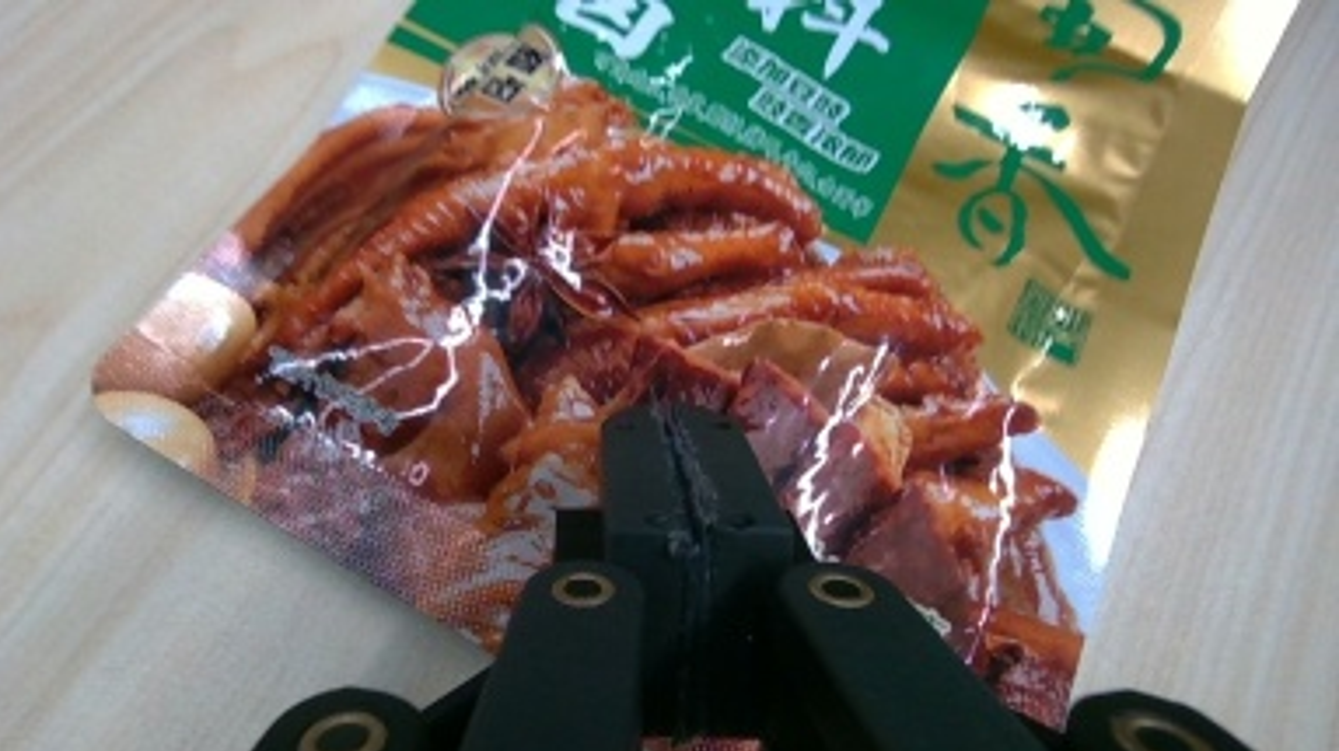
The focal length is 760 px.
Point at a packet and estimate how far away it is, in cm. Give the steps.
Position in the image: (823, 218)
Edge pixels: (223, 235), (1162, 363)
Span in the image = √((1162 - 223)² + (363 - 235)²) = 948 px
Real span ≈ 17.8 cm
Depth = focal length × real span / span in the image = 760 × 17.8 / 948 = 14.3 cm
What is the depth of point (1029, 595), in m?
0.124
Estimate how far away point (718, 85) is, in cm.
14.9
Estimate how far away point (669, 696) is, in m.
0.077
